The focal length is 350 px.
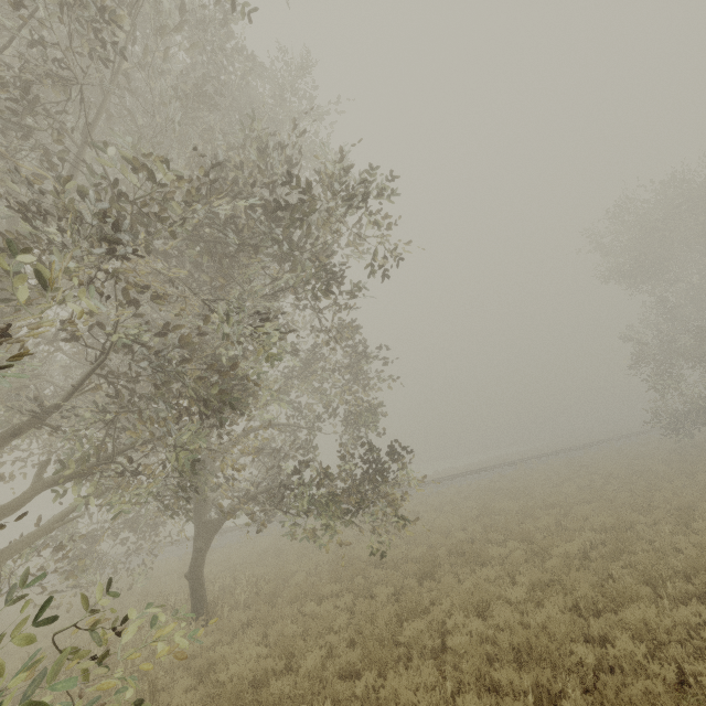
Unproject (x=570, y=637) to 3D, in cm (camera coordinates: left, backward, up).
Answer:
(-353, -573, -461)

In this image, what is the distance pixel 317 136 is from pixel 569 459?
96.0 feet

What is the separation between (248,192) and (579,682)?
28.9 ft

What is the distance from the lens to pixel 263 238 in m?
6.66

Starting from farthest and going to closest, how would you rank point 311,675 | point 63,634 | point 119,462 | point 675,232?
point 675,232
point 63,634
point 119,462
point 311,675

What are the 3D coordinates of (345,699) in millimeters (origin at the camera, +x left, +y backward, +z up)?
(114, -5621, -5524)

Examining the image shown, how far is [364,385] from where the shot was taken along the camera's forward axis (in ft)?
41.4

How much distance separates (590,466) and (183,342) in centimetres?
2736

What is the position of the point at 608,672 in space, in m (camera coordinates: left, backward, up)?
(-3.80, -5.25, -4.75)

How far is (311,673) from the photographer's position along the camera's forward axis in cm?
599

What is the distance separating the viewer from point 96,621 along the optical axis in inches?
140

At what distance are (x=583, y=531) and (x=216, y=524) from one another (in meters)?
11.4

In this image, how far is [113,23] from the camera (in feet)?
13.7

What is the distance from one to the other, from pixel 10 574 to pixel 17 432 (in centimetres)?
395

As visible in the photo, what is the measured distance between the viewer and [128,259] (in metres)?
3.86

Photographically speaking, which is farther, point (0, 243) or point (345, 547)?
point (345, 547)

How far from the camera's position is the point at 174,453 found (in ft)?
18.8

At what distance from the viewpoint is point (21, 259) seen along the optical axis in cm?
273

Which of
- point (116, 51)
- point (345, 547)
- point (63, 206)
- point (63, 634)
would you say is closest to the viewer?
point (63, 206)

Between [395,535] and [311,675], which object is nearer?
[311,675]

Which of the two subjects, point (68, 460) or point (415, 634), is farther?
point (415, 634)

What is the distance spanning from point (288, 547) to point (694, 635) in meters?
15.1
